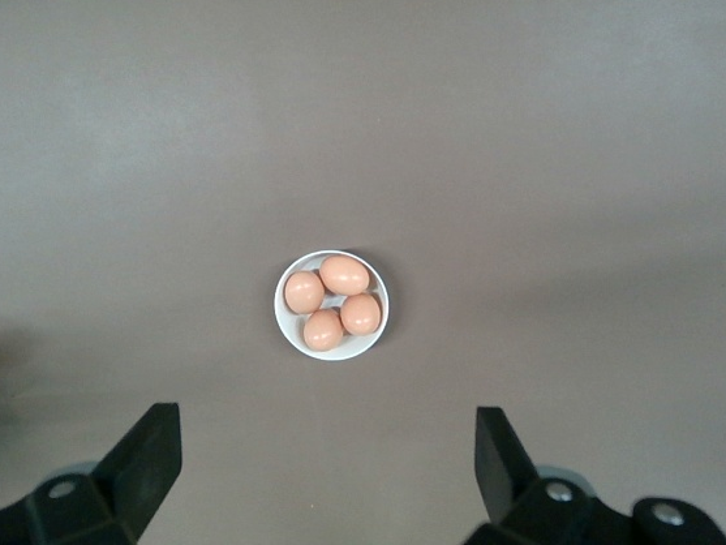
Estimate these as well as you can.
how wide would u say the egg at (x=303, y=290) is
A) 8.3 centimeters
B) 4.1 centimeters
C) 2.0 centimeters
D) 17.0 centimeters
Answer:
B) 4.1 centimeters
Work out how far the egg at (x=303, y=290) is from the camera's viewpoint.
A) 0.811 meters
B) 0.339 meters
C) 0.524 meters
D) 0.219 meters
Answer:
C) 0.524 meters
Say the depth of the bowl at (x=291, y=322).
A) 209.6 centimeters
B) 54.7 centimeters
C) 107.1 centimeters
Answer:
B) 54.7 centimeters
